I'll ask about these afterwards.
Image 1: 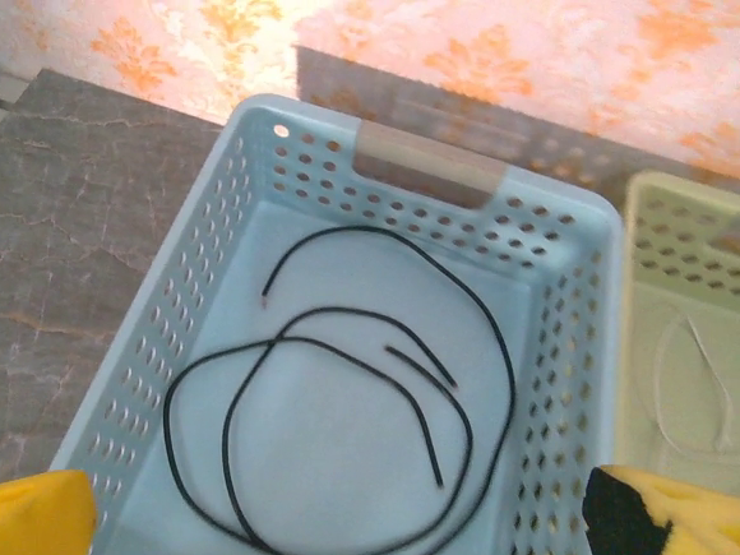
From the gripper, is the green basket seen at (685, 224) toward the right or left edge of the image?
Right.

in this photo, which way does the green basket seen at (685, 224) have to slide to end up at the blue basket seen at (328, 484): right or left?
Left.

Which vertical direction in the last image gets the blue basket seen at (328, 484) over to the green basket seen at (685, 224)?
Up.

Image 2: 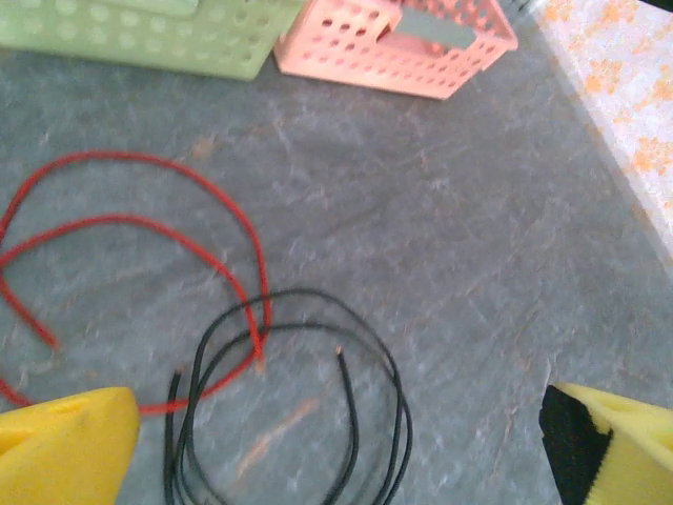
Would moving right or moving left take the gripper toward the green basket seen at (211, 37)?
Left.

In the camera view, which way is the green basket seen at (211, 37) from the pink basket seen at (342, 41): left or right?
Left.

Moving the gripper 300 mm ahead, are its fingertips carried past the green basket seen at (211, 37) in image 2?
Yes.

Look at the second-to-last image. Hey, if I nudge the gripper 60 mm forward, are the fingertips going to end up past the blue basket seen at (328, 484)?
No.

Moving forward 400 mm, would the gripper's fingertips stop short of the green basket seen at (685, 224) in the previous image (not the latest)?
No.

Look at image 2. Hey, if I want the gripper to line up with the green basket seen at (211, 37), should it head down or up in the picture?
Up.

